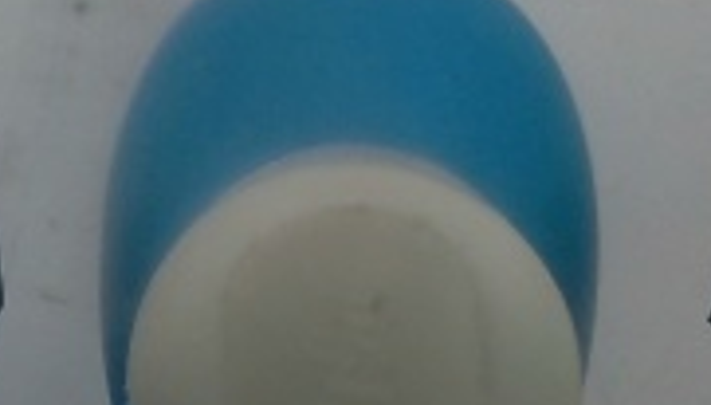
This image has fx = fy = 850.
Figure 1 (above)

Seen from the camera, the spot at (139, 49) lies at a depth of 0.239 meters.
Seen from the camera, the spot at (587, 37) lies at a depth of 0.243 meters.
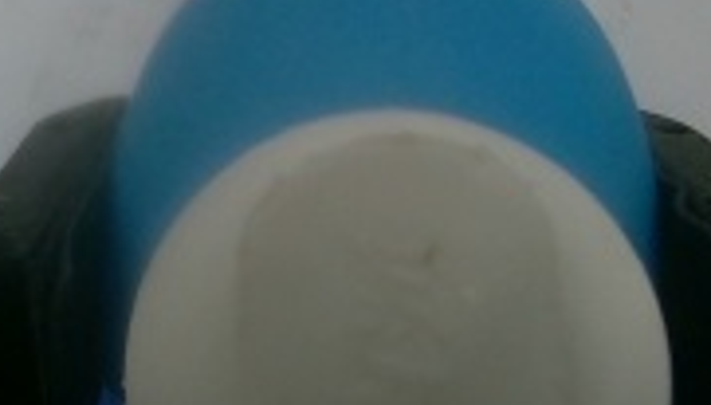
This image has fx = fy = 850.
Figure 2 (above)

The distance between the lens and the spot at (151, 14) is 0.317 meters.
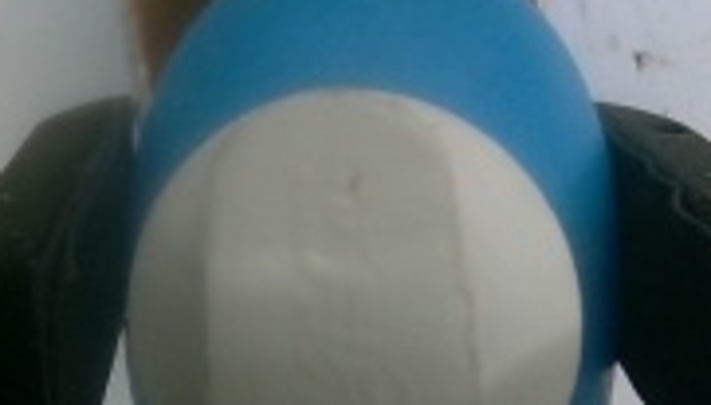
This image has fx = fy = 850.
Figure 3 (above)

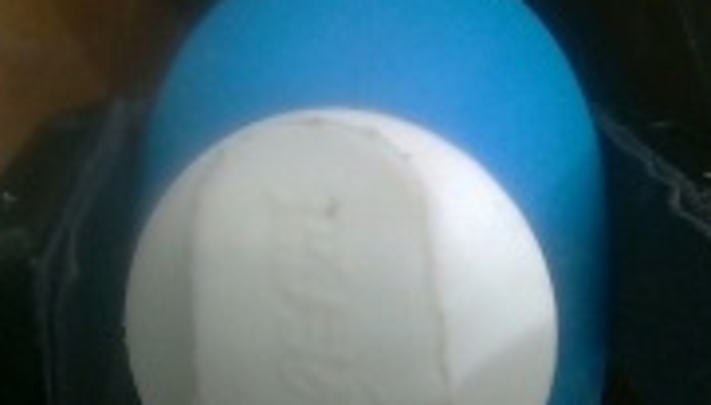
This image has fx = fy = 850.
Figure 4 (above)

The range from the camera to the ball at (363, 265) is 0.071 meters.
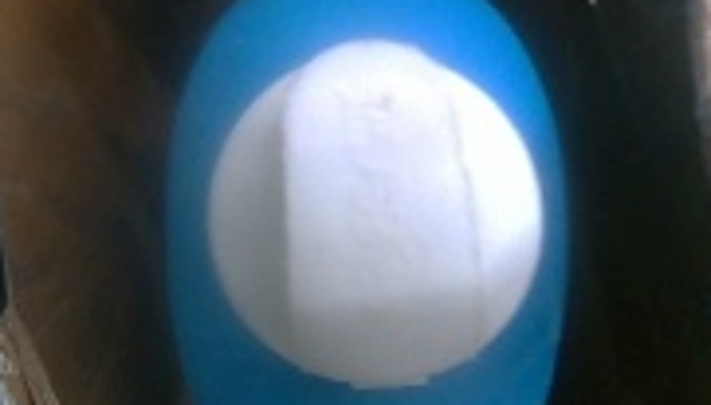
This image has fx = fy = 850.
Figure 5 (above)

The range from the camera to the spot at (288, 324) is 0.081 meters.
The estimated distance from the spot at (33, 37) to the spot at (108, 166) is 0.032 meters.
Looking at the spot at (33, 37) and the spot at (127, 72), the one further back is the spot at (127, 72).
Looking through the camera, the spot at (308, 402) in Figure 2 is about 0.069 meters away.
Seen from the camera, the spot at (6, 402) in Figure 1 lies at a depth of 0.259 meters.
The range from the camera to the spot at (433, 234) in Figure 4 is 0.072 meters.
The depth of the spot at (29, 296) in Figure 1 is 0.253 meters.
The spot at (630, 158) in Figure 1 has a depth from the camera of 0.251 meters.
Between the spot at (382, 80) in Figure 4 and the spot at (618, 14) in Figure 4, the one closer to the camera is the spot at (382, 80) in Figure 4.
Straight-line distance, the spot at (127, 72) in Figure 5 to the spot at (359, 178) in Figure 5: 0.124 meters.
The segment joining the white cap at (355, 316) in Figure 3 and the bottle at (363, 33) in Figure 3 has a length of 0.029 meters.
